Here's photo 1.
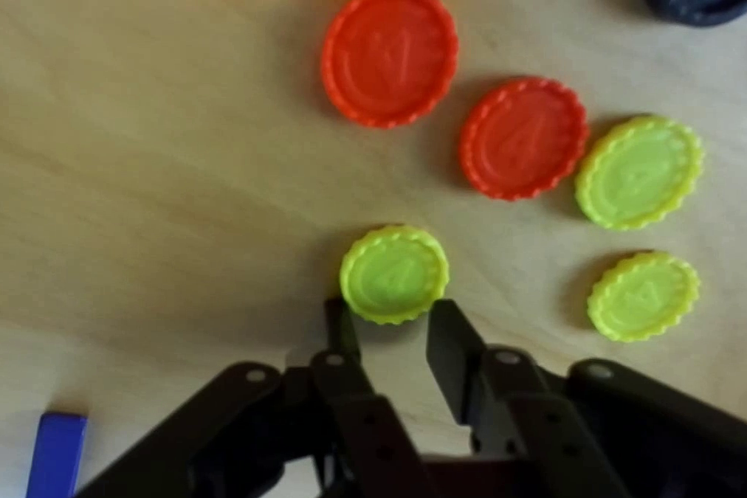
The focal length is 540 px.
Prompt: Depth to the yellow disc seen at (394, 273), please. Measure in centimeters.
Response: 15.9

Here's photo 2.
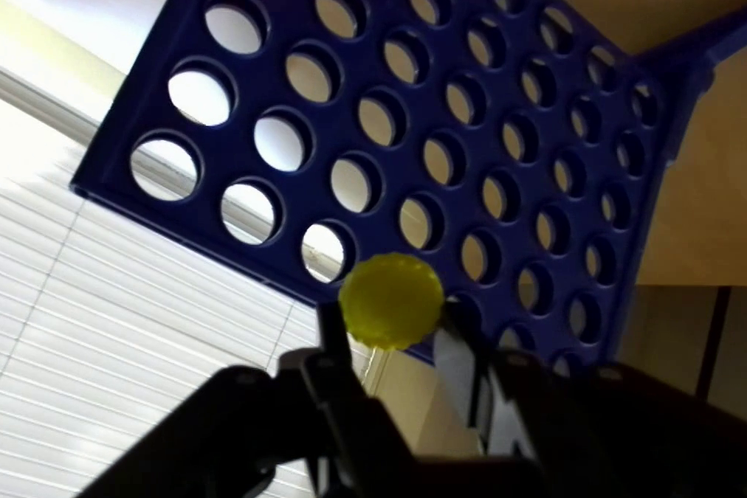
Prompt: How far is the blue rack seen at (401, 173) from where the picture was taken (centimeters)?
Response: 23.7

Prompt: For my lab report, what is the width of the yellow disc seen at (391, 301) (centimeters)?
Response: 3.0

